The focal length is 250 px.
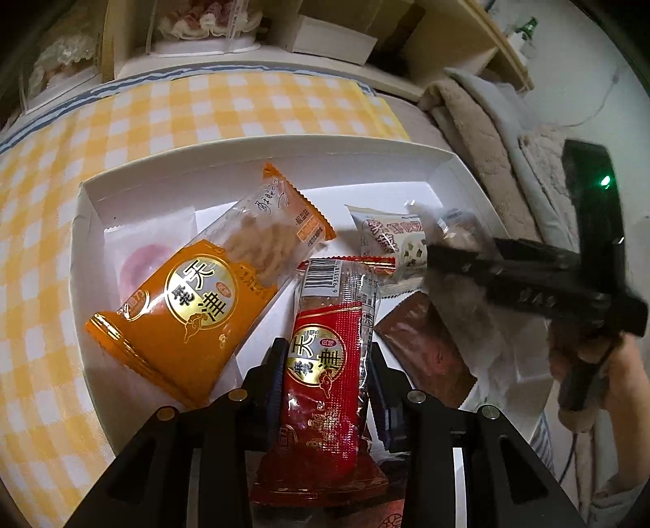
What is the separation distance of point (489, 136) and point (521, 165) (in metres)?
0.08

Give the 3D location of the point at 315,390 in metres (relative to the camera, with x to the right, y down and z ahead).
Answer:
(-0.003, 0.040, 0.088)

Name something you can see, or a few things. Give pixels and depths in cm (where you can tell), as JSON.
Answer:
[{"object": "yellow checked cloth", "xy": [202, 109]}, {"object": "brown packet", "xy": [426, 349]}, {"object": "orange snack packet", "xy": [194, 292]}, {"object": "red snack packet", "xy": [329, 358], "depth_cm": 9.5}, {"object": "pink-centred white packet", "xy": [145, 248]}, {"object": "white box", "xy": [259, 161]}]

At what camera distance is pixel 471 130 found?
13.66 inches

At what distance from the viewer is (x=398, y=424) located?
2.71 inches

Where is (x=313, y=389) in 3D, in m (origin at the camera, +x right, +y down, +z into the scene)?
(-0.004, 0.040, 0.088)

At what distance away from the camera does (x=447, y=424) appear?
60mm

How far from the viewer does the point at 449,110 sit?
0.37 metres

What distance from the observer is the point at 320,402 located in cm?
8.6

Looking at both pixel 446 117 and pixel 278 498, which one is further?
pixel 446 117

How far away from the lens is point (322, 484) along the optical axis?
0.238 feet

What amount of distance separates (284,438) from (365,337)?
52 millimetres

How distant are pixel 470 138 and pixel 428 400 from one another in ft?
1.57

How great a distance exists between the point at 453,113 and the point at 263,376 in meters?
0.52

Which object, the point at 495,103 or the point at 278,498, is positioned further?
the point at 495,103

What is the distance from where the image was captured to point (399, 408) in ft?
0.24

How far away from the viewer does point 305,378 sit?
0.296 feet
